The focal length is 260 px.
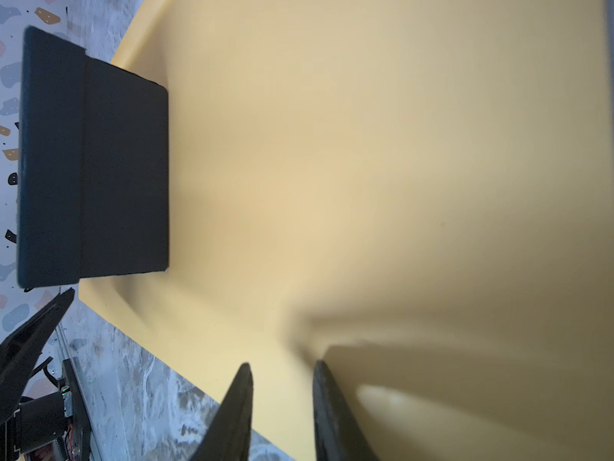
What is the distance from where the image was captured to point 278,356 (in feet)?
0.362

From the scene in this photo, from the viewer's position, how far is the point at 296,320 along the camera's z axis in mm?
104

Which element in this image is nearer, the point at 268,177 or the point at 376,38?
the point at 376,38

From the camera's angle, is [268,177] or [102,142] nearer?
[268,177]

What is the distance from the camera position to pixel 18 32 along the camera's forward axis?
1.584 feet

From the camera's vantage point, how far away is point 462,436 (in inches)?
2.78

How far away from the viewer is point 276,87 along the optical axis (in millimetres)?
105

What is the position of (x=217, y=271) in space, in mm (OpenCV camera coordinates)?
(-49, 20, 135)

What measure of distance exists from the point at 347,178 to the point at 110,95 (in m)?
0.156

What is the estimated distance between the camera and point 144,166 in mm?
160

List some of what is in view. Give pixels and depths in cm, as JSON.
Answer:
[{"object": "paper", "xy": [358, 160], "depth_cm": 8.6}, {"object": "box", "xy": [119, 180], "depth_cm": 14.8}]

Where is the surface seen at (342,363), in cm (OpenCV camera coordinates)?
(1.2, 4.3, 9.2)

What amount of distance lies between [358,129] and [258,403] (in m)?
0.117

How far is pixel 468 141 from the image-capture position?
0.069m

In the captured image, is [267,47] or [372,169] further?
[267,47]

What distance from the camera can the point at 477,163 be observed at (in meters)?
0.068

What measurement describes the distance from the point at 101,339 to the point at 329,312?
0.354 meters

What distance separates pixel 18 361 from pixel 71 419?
1.130ft
